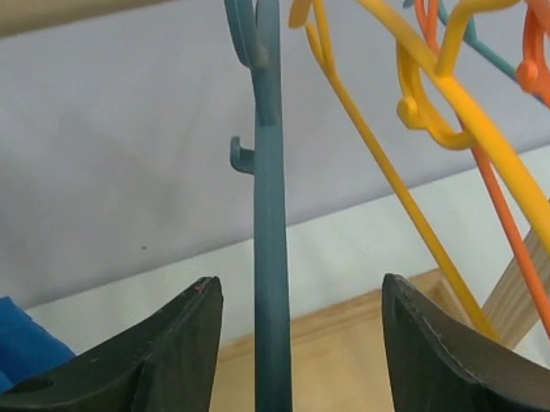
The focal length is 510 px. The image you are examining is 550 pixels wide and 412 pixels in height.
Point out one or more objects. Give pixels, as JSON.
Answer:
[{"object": "hanger", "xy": [272, 301]}]

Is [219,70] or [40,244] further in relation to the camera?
[40,244]

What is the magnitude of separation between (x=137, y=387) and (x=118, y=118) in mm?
494

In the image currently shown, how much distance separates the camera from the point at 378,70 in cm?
60.2

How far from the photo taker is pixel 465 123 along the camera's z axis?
18.7 centimetres

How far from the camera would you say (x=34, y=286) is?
68.9 centimetres

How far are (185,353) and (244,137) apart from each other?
1.709 ft

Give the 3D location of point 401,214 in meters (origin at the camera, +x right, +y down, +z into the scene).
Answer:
(0.190, 0.013, 0.765)

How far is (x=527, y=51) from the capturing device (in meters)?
0.230

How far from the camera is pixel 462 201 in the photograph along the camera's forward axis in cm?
77.1

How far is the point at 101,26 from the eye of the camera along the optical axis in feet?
1.500

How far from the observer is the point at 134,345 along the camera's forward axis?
0.092 m

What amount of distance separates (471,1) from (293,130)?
18.37 inches

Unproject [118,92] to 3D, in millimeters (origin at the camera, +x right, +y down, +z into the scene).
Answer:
(-153, -111, 513)

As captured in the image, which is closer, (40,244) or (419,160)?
(40,244)

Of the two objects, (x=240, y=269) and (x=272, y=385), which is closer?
(x=272, y=385)

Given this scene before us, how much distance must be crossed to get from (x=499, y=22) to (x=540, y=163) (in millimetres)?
290

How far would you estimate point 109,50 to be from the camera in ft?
1.563
